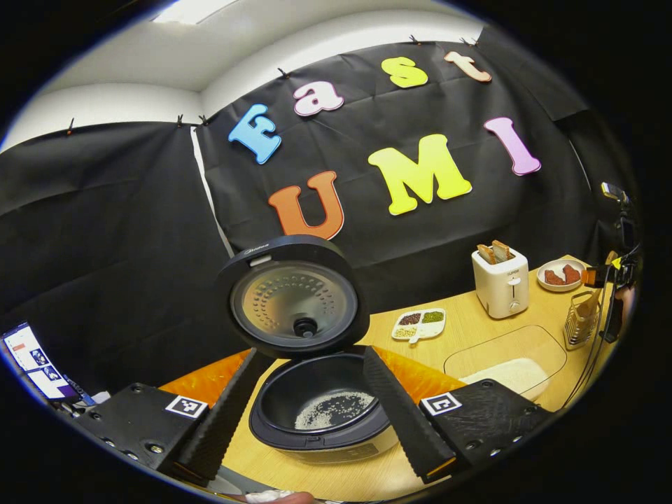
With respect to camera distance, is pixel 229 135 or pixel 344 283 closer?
pixel 344 283

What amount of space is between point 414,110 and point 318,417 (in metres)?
1.051

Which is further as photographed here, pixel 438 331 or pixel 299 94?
pixel 299 94

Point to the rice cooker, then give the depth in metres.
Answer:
(318, 414), 0.279 metres

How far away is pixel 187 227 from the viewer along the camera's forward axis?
822 millimetres

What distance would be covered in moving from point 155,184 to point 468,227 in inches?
49.52

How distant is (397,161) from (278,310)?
27.21 inches

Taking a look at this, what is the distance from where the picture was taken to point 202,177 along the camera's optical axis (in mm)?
931

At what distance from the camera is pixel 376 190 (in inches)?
30.09

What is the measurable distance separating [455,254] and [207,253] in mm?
1016

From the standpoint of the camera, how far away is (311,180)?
83.4 centimetres

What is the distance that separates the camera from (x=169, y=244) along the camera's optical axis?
0.735 m

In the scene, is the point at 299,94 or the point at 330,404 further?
the point at 299,94

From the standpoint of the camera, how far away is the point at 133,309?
1.779 feet

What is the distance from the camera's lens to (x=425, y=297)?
2.507 feet

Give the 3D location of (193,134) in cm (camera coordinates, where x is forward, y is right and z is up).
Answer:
(88.4, -76.6, 74.7)

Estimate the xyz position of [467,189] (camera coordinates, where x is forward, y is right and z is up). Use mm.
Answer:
(655, 465, 246)

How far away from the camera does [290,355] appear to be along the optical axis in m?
0.350
